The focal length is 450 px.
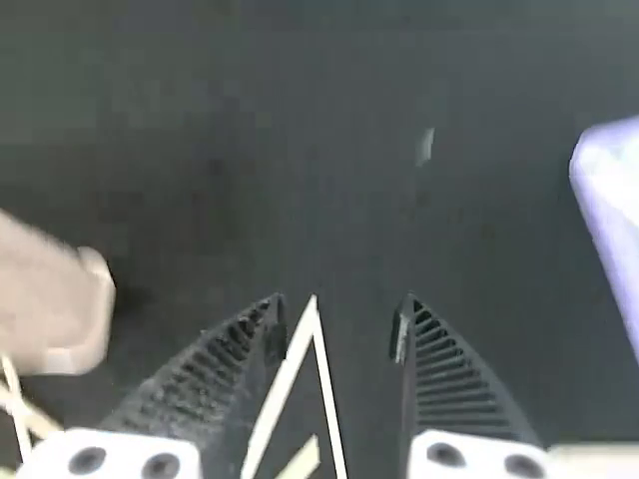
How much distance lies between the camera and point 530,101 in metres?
0.36

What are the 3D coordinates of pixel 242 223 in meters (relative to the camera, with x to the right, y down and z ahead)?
(-0.053, -0.008, 0.332)

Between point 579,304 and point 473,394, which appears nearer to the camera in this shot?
point 473,394

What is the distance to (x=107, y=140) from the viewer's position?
1.107ft

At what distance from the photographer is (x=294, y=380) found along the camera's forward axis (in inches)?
12.60

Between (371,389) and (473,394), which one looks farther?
(371,389)

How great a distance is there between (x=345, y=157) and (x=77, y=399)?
0.25m

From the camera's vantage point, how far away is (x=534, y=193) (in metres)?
0.34

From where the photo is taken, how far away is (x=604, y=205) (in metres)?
0.34

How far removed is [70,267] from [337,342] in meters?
0.18

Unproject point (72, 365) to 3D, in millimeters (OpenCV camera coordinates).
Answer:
(-162, 89, 306)

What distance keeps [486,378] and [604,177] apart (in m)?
0.32

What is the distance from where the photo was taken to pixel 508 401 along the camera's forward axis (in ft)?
0.29

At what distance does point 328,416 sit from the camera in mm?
314

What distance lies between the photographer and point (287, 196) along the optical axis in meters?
0.34

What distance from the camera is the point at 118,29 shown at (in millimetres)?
354

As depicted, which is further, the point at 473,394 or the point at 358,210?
the point at 358,210

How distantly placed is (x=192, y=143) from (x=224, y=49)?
3.16 inches

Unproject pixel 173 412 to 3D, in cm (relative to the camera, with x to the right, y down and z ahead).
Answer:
(-2.7, 3.4, 8.6)

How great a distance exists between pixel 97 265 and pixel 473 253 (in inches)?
10.61

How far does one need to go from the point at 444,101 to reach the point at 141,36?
24.1 centimetres
